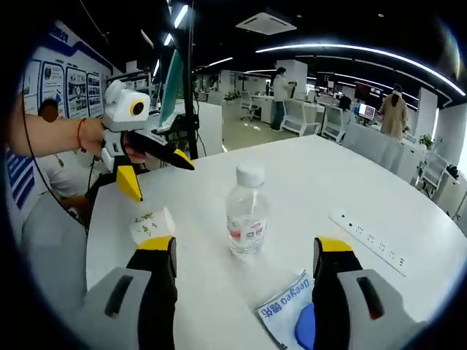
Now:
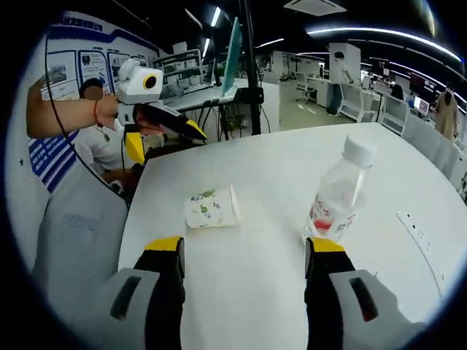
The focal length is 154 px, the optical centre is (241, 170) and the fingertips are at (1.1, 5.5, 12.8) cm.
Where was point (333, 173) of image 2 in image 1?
[235, 194]
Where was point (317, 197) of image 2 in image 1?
[227, 213]
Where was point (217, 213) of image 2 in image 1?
[156, 231]
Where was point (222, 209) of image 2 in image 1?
[159, 228]
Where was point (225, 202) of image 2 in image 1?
[160, 222]
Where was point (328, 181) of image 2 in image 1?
[236, 200]
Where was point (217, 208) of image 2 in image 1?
[155, 228]
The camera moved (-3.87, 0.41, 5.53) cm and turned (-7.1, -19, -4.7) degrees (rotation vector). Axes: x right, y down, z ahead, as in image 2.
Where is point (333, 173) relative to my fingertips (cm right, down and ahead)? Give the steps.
In image 1: (235, 194)
Lens distortion: too large to triangulate
Depth by eye ≈ 13.5 cm
Right of the camera ≈ 9.1 cm
Down from the camera ≈ 0.4 cm
Offset = (right, down, depth) - fingertips = (9.1, 0.4, 13.5) - (1.1, 5.5, 12.8) = (8.0, -5.1, 0.7) cm
Between the fingers? no
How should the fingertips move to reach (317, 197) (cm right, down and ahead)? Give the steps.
In image 1: (227, 213)
Lens distortion: too large to triangulate
Depth by eye ≈ 16.0 cm
Right of the camera ≈ 8.6 cm
Down from the camera ≈ 3.1 cm
Offset = (right, down, depth) - fingertips = (8.6, 3.1, 16.0) - (1.1, 5.5, 12.8) = (7.5, -2.4, 3.2) cm
Between the fingers? no
